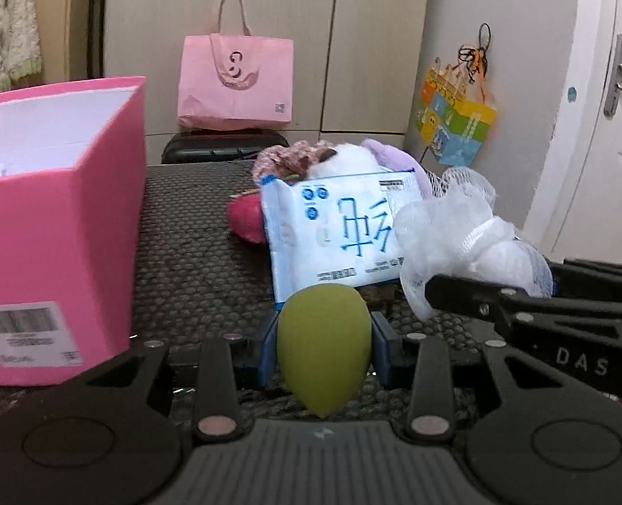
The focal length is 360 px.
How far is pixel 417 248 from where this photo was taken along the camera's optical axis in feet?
0.59

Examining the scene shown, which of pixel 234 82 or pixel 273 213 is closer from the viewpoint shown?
pixel 273 213

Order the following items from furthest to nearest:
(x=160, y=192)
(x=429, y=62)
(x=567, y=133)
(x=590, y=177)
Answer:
1. (x=429, y=62)
2. (x=590, y=177)
3. (x=567, y=133)
4. (x=160, y=192)

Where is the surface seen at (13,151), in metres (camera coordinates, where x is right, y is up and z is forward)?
(-0.262, 0.084, 0.229)

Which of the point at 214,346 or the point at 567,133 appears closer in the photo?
the point at 214,346

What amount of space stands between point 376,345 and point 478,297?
58 mm

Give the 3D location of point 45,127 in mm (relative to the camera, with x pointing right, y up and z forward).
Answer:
(-286, 129, 294)

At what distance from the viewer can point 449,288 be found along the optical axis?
16.3cm

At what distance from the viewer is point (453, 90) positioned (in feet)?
2.72

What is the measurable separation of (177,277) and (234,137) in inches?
30.93

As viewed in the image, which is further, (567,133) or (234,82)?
(234,82)

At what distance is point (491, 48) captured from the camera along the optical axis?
2.590 ft

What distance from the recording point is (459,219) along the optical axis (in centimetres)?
16.9

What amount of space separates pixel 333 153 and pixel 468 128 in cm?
71.9

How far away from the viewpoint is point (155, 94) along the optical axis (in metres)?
0.93

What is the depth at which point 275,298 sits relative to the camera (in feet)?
0.73

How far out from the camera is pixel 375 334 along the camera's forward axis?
132 mm

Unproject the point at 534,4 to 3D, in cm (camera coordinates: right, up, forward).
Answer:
(54.2, 59.6, 60.0)

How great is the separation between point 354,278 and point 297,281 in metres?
0.04

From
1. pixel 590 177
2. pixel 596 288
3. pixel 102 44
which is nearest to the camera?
pixel 596 288

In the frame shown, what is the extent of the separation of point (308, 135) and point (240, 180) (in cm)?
84.0

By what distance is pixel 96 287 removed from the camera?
123 millimetres

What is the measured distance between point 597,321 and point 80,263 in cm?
19.0
